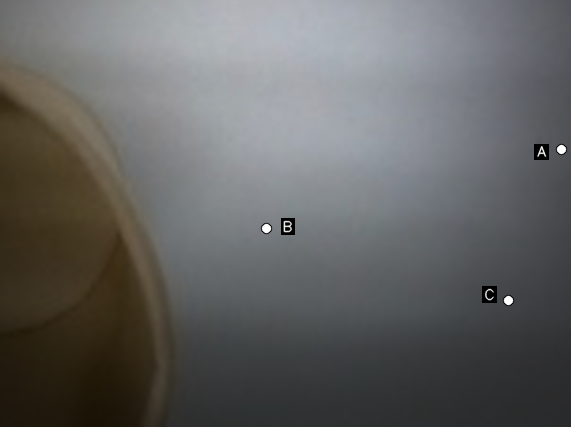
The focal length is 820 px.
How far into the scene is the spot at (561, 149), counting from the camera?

It's about 166mm away.

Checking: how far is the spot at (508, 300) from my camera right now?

It's roughly 171mm from the lens.

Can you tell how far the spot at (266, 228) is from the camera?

About 163mm from the camera.

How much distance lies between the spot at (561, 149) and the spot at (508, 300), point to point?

Somewhere around 31mm.

